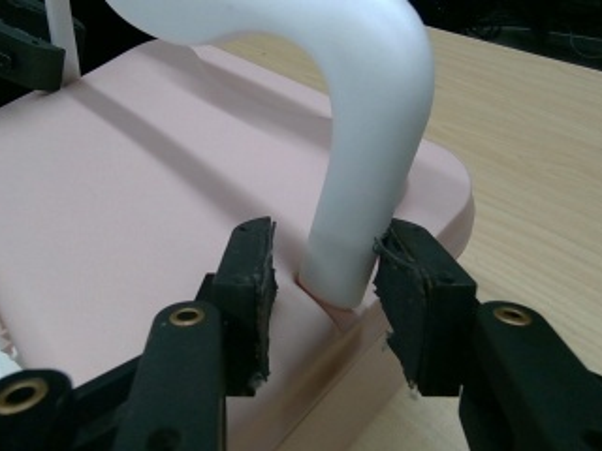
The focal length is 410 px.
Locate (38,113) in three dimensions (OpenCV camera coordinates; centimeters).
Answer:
(-12.5, -5.3, 19.0)

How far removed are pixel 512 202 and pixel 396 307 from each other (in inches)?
11.14

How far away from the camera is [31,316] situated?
98mm

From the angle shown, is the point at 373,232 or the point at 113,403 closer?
the point at 113,403

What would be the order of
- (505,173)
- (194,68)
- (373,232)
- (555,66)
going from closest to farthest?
(373,232) → (194,68) → (505,173) → (555,66)

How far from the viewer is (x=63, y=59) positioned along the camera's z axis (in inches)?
7.66

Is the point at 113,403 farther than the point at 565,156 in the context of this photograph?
No

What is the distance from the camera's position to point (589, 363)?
23.8cm

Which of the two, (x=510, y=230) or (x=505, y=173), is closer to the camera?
(x=510, y=230)

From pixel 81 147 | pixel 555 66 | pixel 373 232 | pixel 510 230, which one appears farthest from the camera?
pixel 555 66

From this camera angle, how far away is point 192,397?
0.050 meters

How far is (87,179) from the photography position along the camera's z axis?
15.3cm

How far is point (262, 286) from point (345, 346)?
34 mm

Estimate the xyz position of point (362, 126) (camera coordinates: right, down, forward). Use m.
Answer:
(0.011, -0.018, 0.074)

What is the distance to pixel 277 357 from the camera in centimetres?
8.7

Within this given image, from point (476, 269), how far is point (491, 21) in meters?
1.832

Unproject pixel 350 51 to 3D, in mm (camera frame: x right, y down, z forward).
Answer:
(8, -29, 68)

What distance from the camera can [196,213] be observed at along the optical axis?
129 millimetres

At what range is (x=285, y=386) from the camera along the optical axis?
8.5 centimetres

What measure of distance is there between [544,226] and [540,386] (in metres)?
0.292

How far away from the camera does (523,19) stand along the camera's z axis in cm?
168.0

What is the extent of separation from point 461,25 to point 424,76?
191.3 cm

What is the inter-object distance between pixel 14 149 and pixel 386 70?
0.173 metres
